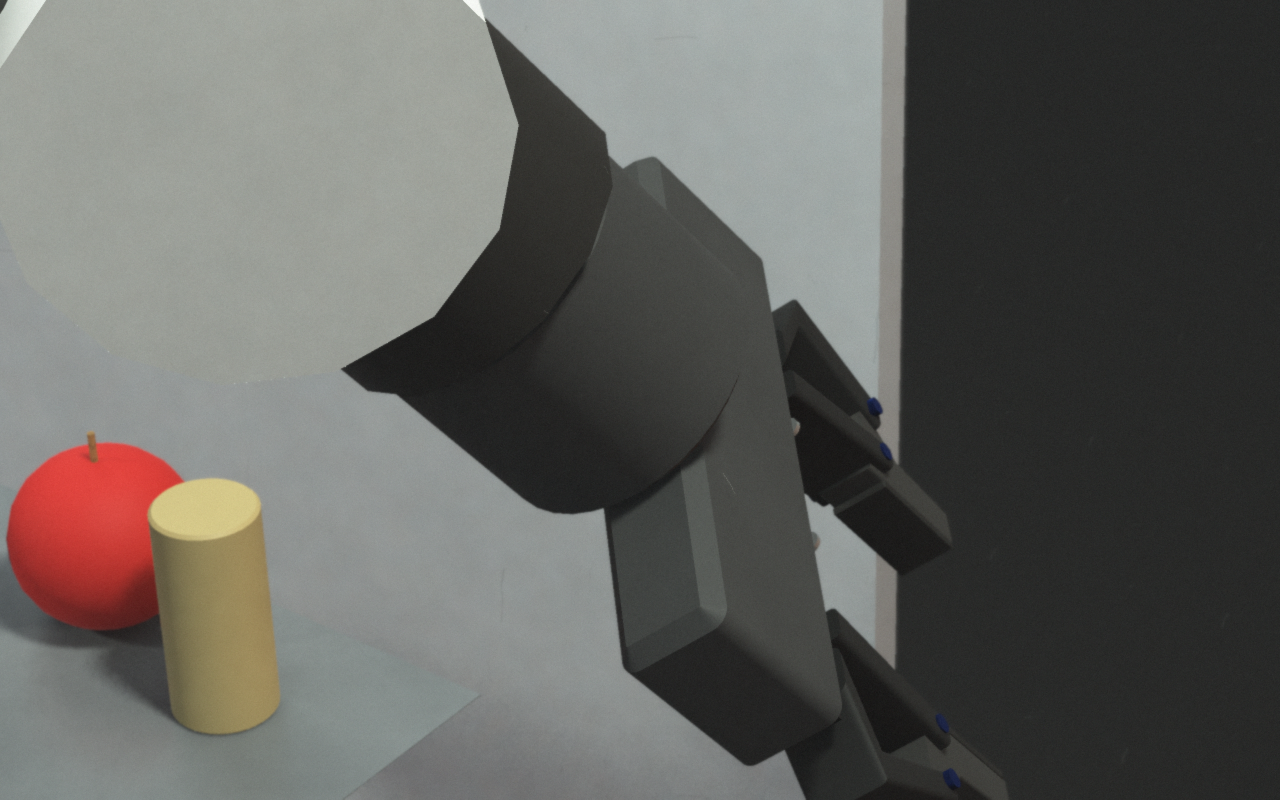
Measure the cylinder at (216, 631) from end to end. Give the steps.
Real size ~ 7.9 cm
Edges: (201, 479), (227, 733)
Size in the image = sqrt((227 - 201)**2 + (733 - 479)**2) = 255 px
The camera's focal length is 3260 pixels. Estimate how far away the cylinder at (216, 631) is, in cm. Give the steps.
Depth = focal length * real size / size in the image = 3260 * 7.9 / 255 = 101.0 cm
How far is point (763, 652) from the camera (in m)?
0.64
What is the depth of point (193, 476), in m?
1.57
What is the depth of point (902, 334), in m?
2.92
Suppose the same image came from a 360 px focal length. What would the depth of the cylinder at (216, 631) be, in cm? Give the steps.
Depth = focal length * real size / size in the image = 360 * 7.9 / 255 = 11.2 cm
